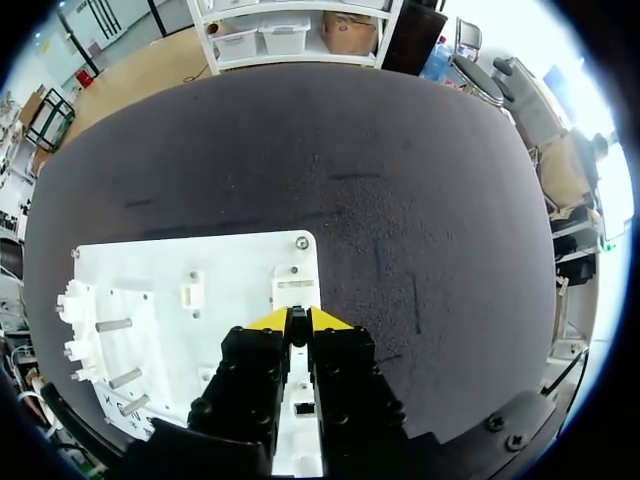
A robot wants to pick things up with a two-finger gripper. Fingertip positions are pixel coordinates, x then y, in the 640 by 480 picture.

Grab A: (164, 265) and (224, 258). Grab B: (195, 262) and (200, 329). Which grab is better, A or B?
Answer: B

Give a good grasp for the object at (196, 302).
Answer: [[176, 294], [212, 297]]

